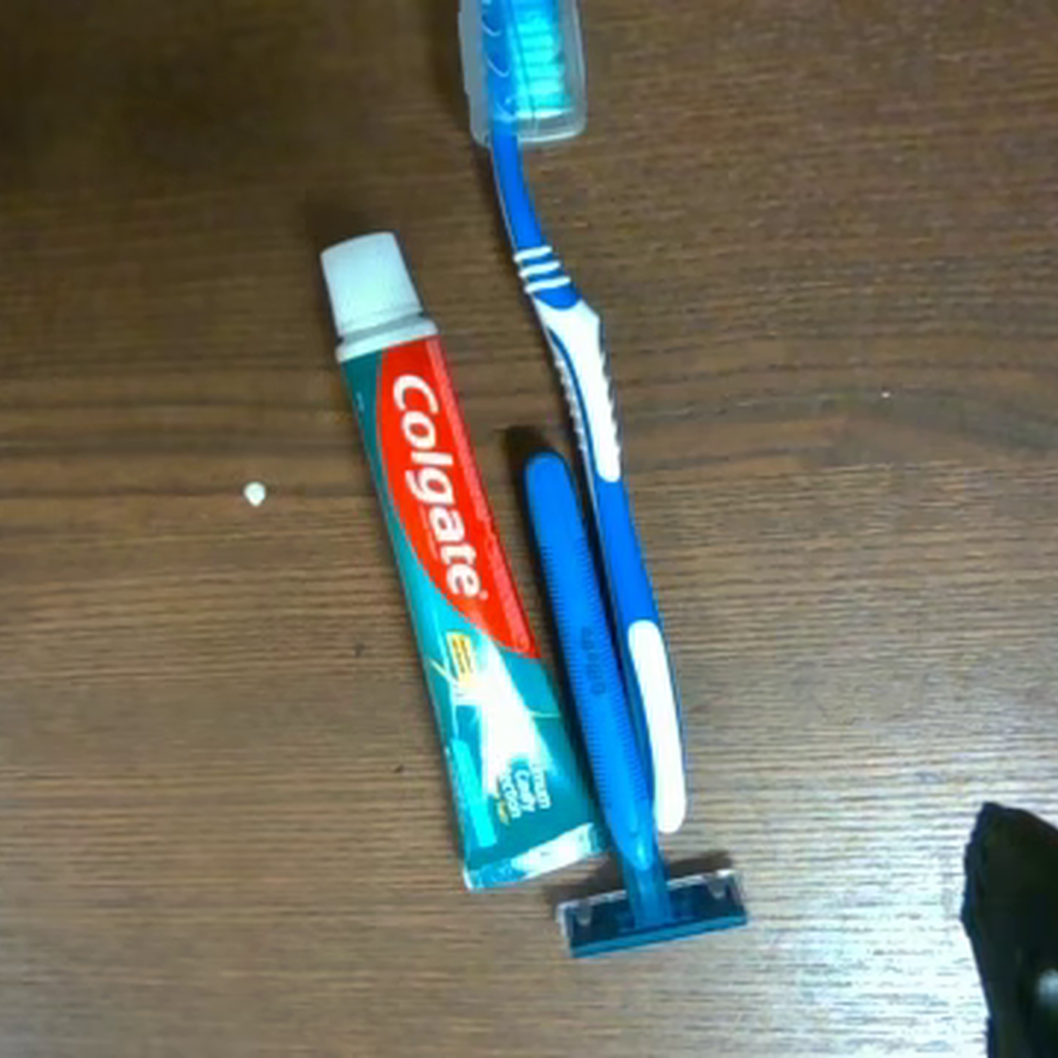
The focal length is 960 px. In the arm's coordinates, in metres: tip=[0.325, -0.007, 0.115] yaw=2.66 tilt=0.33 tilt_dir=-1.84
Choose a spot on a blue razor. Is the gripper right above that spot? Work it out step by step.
Blue razor: pixel (595, 733)
Going straight down, the gripper lands at: (478, 638)
Gap right in the picture ≈ 0.026 m
Gap up in the picture ≈ -0.021 m
Picture right, in the arm's axes = (cos(yaw), sin(yaw)) = (cos(2.66), sin(2.66)) = (-0.886, 0.463)
Picture up, in the arm's axes = (-sin(yaw), cos(yaw)) = (-0.463, -0.886)
Move = gap right · picture right + gap up · picture up = 0.026 · (-0.886, 0.463) + (-0.021) · (-0.463, -0.886) = (-0.013, 0.031) m
New position = tip + move = (0.325, -0.007) + (-0.013, 0.031) = (0.312, 0.024) m
Length of the move = √((-0.013)² + 0.031²) = 0.034 m
Lined up (within 0.02 m)? 0.034 ≥ 0.02, so no
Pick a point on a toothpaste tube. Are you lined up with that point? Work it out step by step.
Toothpaste tube: pixel (448, 589)
Going straight down, the gripper lands at: (478, 638)
Gap right in the picture ≈ -0.006 m
Gap up in the picture ≈ 0.011 m
Picture right, in the arm's axes = (cos(yaw), sin(yaw)) = (cos(2.66), sin(2.66)) = (-0.886, 0.463)
Picture up, in the arm's axes = (-sin(yaw), cos(yaw)) = (-0.463, -0.886)
Move = gap right · picture right + gap up · picture up = -0.006 · (-0.886, 0.463) + 0.011 · (-0.463, -0.886) = (0.000, -0.013) m
New position = tip + move = (0.325, -0.007) + (0.000, -0.013) = (0.325, -0.020) m
Length of the move = √(0.000² + (-0.013)²) = 0.013 m
Lined up (within 0.02 m)? 0.013 < 0.02, so yes
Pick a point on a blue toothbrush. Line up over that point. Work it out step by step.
Blue toothbrush: pixel (568, 324)
Going straight down, the gripper lands at: (478, 638)
Gap right in the picture ≈ 0.019 m
Gap up in the picture ≈ 0.065 m
Picture right, in the arm's axes = (cos(yaw), sin(yaw)) = (cos(2.66), sin(2.66)) = (-0.886, 0.463)
Picture up, in the arm's axes = (-sin(yaw), cos(yaw)) = (-0.463, -0.886)
Move = gap right · picture right + gap up · picture up = 0.019 · (-0.886, 0.463) + 0.065 · (-0.463, -0.886) = (-0.047, -0.049) m
New position = tip + move = (0.325, -0.007) + (-0.047, -0.049) = (0.278, -0.056) m
Length of the move = √((-0.047)² + (-0.049)²) = 0.068 m
Lined up before moving (within 0.02 m)? 0.068 ≥ 0.02, so no
